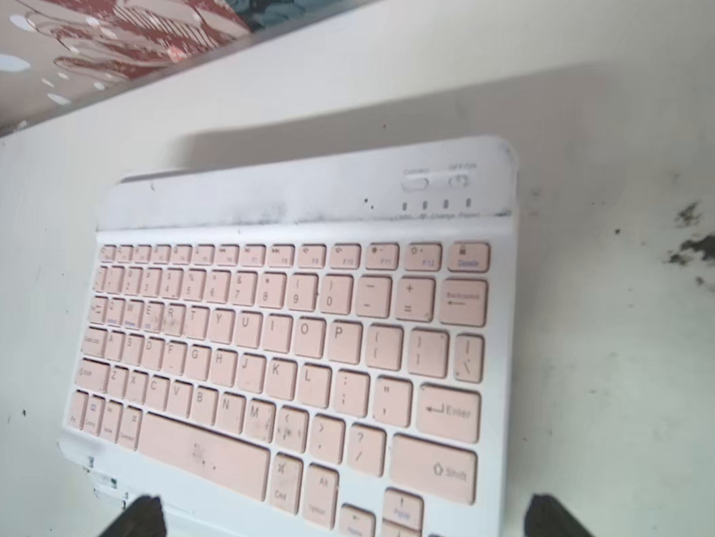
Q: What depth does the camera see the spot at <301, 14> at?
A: Estimated at 32.0 cm.
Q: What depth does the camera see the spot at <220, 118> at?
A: Estimated at 30.8 cm.
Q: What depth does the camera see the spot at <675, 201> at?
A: Estimated at 17.1 cm.
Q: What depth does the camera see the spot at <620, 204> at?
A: Estimated at 17.8 cm.
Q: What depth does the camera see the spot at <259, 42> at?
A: Estimated at 30.4 cm.
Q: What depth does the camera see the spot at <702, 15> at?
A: Estimated at 17.9 cm.
